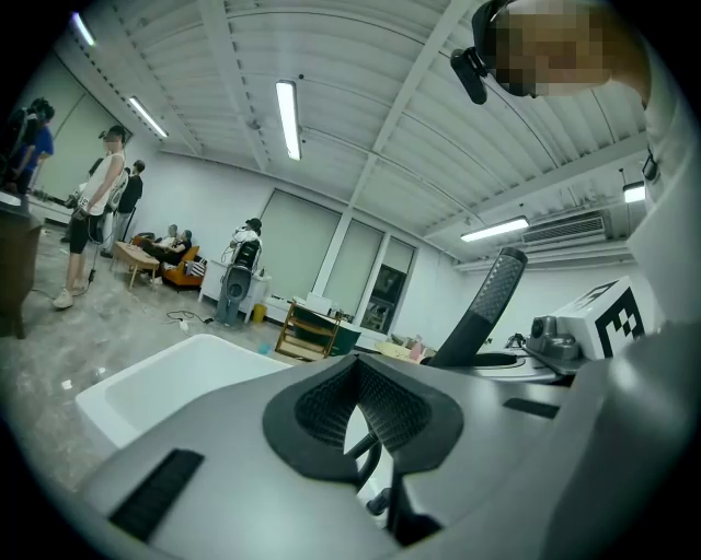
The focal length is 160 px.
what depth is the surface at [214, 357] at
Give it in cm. 66 cm
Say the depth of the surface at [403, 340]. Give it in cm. 276 cm
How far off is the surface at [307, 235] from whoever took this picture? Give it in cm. 311 cm
